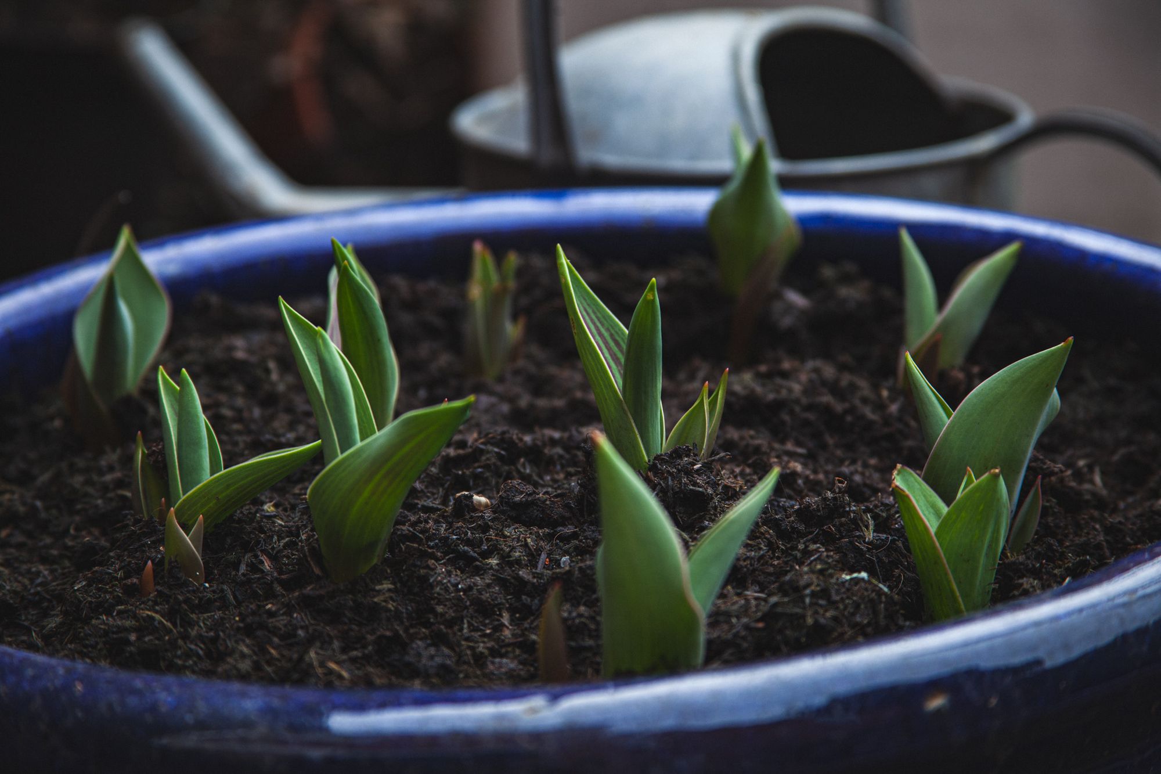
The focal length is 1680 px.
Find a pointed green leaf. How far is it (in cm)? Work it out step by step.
Location: (642, 578)
Edge pixels: (598, 434), (660, 670)
Span in the image = sqrt((660 - 598)^2 + (670 - 434)^2) = 244 px
Actual span ≈ 6.4 cm
Distance = focal length * actual span / span in the image = 1680 * 6.4 / 244 = 44.1 cm
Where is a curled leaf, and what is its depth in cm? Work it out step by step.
Location: (376, 485)
Edge pixels: (323, 557), (464, 399)
Span in the image = sqrt((464 - 323)^2 + (557 - 399)^2) = 212 px
Actual span ≈ 6.3 cm
Distance = focal length * actual span / span in the image = 1680 * 6.3 / 212 = 49.9 cm
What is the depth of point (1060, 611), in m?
0.434
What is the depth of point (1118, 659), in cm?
43.5
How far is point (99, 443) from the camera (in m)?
0.679
